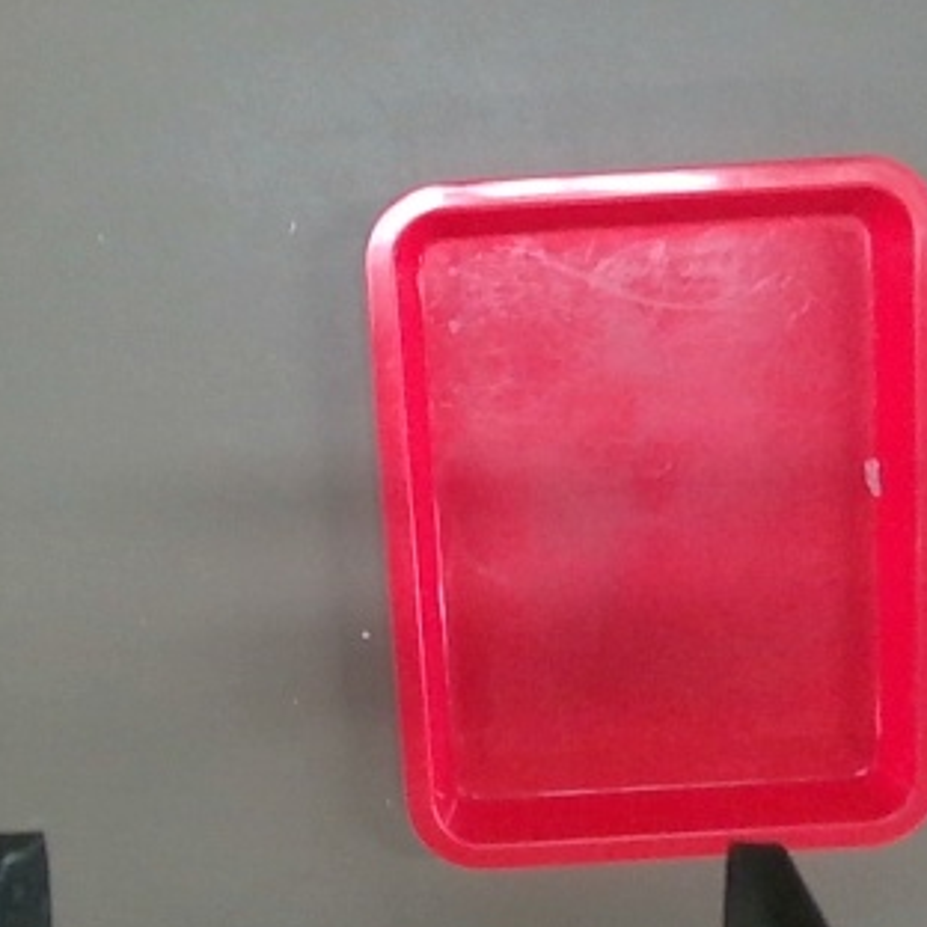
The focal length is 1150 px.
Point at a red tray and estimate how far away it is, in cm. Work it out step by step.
Location: (661, 381)
Edges: (649, 175), (695, 853)
Span in pixels = sqrt((695 - 649)**2 + (853 - 175)**2) = 680 px
Physical span ~ 32.8 cm
Depth = focal length * physical span / span in pixels = 1150 * 32.8 / 680 = 55.5 cm
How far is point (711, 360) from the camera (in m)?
0.559
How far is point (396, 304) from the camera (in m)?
0.531
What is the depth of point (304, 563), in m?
0.577
